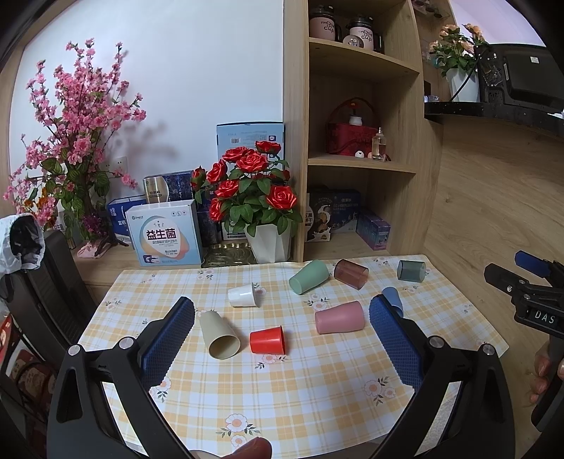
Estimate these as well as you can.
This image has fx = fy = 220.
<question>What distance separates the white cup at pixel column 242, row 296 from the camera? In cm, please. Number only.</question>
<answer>52.2</answer>
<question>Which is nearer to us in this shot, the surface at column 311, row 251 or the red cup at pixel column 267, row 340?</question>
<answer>red cup at pixel column 267, row 340</answer>
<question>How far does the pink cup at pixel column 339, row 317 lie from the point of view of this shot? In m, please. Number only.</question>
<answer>0.444</answer>
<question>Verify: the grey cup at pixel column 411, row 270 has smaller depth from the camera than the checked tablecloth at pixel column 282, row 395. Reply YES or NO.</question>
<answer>NO</answer>
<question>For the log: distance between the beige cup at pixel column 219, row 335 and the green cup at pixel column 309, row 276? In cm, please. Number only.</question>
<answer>30.4</answer>
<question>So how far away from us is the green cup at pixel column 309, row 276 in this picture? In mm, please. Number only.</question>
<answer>592</answer>
